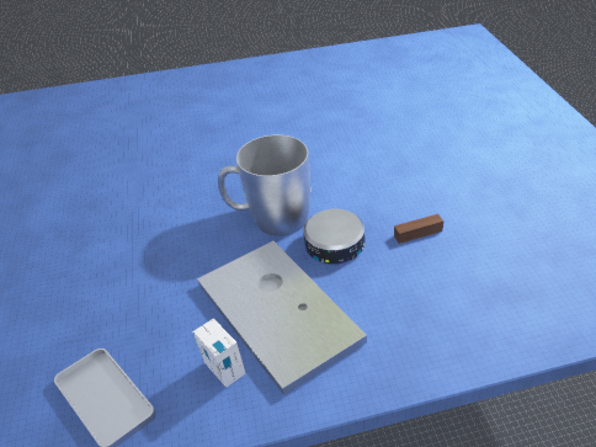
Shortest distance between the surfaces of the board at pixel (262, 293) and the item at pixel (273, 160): 2.2 cm
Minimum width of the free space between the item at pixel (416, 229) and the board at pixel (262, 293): 14.3 cm
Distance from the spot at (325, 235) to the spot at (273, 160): 15.2 cm
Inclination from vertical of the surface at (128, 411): 90 degrees
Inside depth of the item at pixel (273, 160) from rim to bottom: 11.1 cm
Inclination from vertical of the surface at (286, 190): 1 degree
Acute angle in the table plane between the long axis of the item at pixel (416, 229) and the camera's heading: 78 degrees
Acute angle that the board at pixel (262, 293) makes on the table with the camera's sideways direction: 57 degrees
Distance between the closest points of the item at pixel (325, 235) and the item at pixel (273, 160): 1.4 cm
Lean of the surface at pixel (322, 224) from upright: 90 degrees
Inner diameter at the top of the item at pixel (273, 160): 9.4 cm
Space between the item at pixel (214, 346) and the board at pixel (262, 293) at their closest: 2.0 cm
